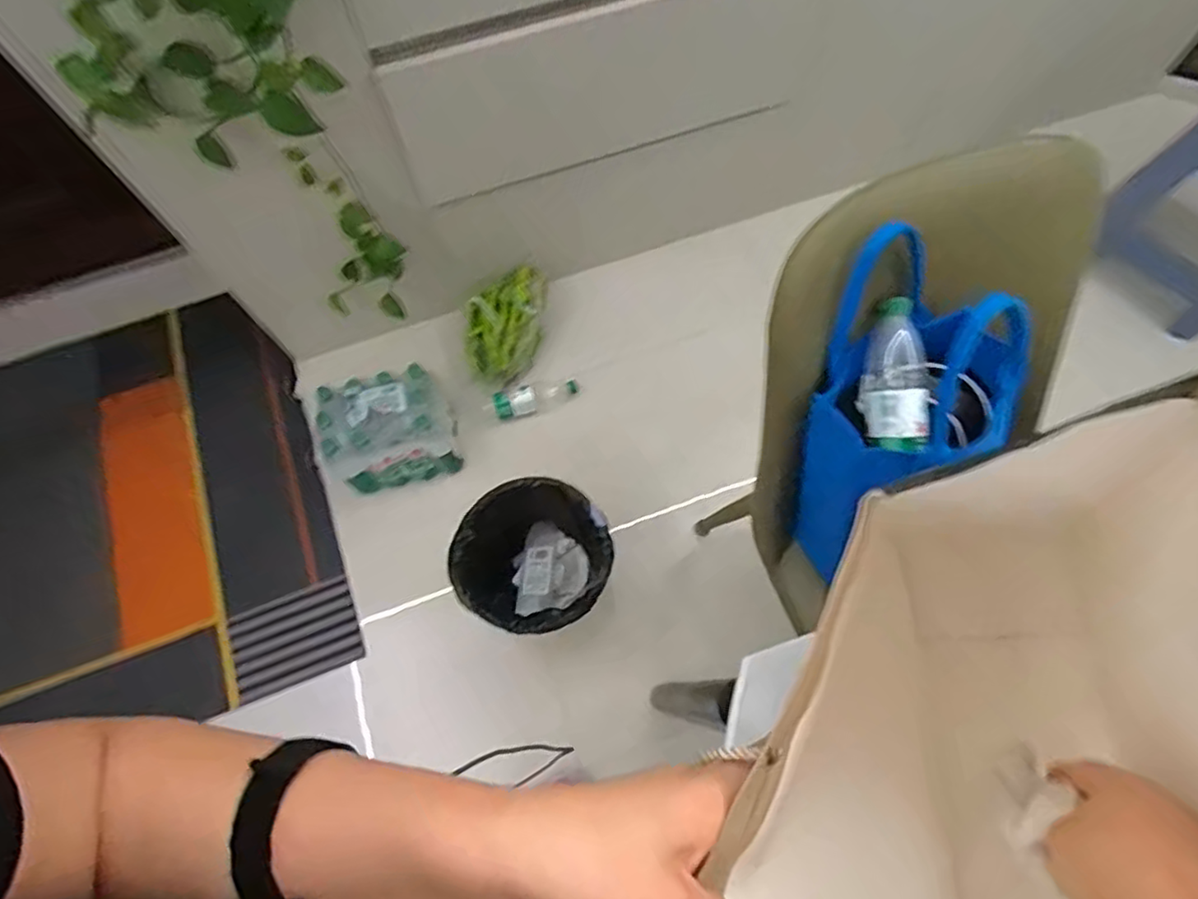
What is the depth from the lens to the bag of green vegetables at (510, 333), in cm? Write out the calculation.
Edge pixels: (513, 268), (504, 386)
Physical size across the view ≈ 25.8 cm
Apparent size = √((513 − 504)² + (386 − 268)²) = 118 px
Focal length ≈ 640 px
Depth = focal length × physical size / apparent size = 640 × 25.8 / 118 = 139.9 cm
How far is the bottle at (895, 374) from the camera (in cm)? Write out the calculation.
Edge pixels: (901, 296), (890, 450)
Physical size across the view ≈ 17.1 cm
Apparent size = √((901 − 890)² + (450 − 296)²) = 154 px
Depth = focal length × physical size / apparent size = 640 × 17.1 / 154 = 71.1 cm
